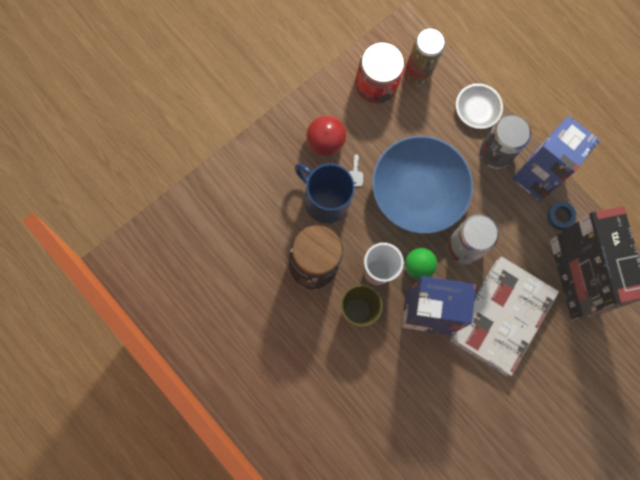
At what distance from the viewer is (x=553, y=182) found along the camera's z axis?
1.57 meters

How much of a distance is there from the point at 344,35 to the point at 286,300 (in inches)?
52.84

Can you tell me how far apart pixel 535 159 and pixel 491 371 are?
1.257 feet

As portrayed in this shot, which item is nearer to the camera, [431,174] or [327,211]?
[327,211]

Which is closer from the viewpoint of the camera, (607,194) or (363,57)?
(363,57)

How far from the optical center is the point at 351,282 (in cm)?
161.9

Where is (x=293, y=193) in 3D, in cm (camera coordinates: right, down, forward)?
(-4.9, -8.6, 164.8)

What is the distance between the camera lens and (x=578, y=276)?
5.096ft

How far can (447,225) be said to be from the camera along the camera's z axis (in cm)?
160.1

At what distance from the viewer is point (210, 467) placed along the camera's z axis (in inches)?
95.68

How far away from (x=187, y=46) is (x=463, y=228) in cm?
143.9

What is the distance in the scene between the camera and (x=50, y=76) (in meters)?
2.64

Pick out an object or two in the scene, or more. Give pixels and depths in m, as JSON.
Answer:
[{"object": "can", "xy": [424, 55], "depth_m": 1.584}]

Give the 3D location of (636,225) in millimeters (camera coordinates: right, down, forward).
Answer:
(935, -43, 2649)

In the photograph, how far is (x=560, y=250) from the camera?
1615 millimetres

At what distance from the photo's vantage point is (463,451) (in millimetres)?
1567

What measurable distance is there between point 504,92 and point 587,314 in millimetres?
1306

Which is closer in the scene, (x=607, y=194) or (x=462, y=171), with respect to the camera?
(x=462, y=171)
